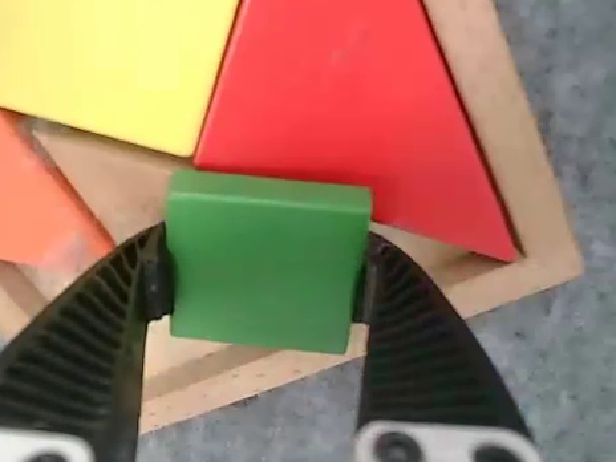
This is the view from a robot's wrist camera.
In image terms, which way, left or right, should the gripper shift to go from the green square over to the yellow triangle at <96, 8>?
Left
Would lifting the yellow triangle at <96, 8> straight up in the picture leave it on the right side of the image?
No
